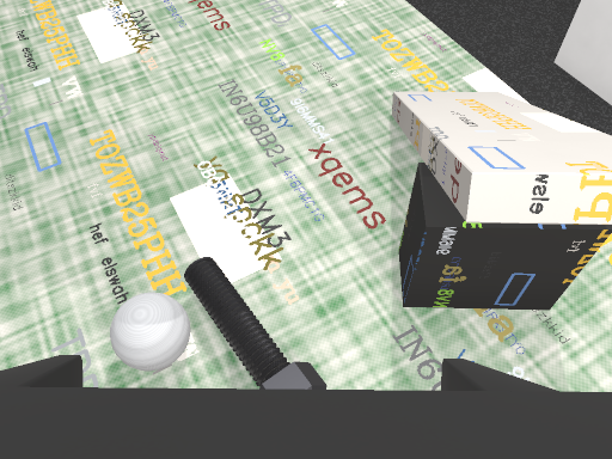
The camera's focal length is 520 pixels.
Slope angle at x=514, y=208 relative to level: 57 degrees
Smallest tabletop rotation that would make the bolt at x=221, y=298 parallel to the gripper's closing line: 54 degrees
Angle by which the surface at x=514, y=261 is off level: 90 degrees
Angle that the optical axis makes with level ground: 55 degrees
